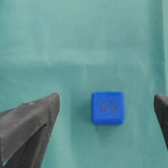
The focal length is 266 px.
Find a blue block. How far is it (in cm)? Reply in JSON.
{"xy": [108, 107], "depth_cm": 32.1}
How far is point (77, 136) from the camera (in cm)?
35.1
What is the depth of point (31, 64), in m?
0.372
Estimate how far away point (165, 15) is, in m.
0.388
